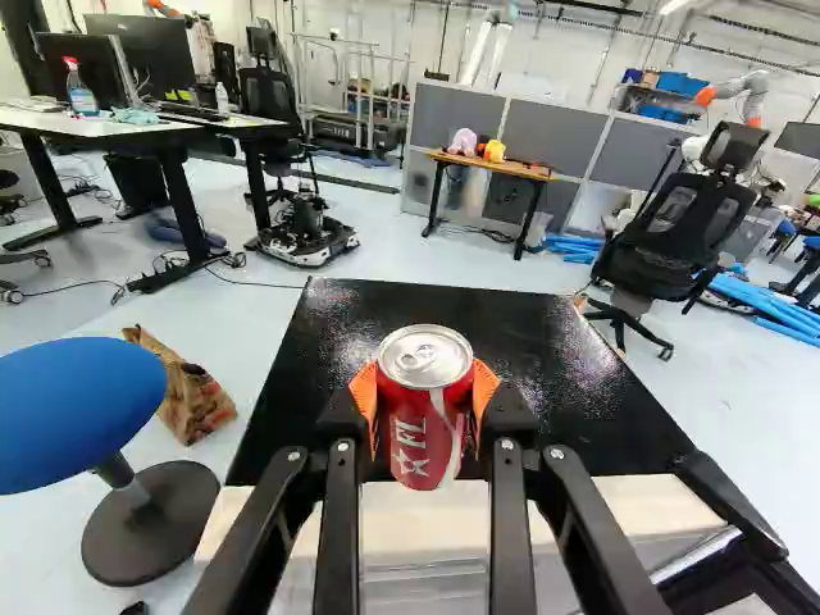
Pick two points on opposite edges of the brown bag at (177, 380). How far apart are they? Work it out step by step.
Actual size: about 41.3 cm
Opposite edges: (146, 330), (210, 432)
Size in the image = sqrt((210 - 146)^2 + (432 - 330)^2) = 120 px
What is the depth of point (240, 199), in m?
2.941
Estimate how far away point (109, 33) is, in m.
1.340
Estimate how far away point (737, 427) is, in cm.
145.9
